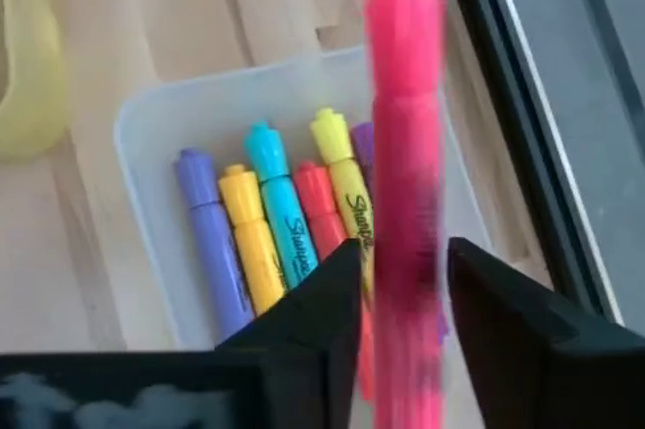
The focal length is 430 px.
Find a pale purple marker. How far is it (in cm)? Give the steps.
Location: (195, 164)
Edge pixels: (198, 246), (232, 237)
Span in the image = √((232 - 198)² + (246 - 237)²) = 35 px
Physical span ≈ 1.6 cm
Depth = focal length · physical span / span in the image = 430 · 1.6 / 35 = 19.7 cm
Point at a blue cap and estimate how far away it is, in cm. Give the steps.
Location: (262, 143)
Edge pixels: (256, 124), (274, 176)
Span in the image = √((274 - 256)² + (176 - 124)²) = 55 px
Physical span ≈ 2.8 cm
Depth = focal length · physical span / span in the image = 430 · 2.8 / 55 = 21.9 cm
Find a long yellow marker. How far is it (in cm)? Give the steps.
Location: (239, 184)
Edge pixels: (237, 242), (270, 233)
Span in the image = √((270 - 237)² + (242 - 233)²) = 34 px
Physical span ≈ 1.6 cm
Depth = focal length · physical span / span in the image = 430 · 1.6 / 34 = 20.2 cm
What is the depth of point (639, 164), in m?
1.448
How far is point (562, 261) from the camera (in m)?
0.260
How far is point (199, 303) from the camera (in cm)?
21.0
